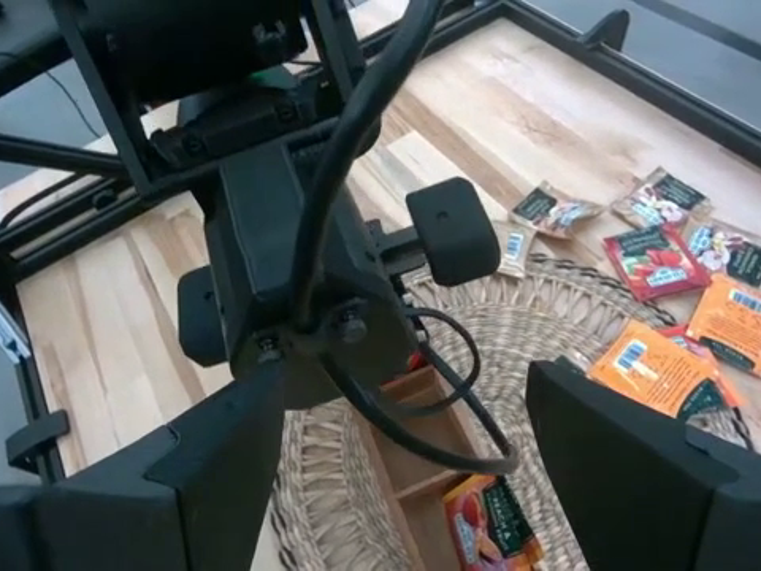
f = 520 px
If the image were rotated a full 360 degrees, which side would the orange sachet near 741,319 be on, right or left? Right
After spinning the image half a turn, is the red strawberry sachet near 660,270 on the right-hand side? No
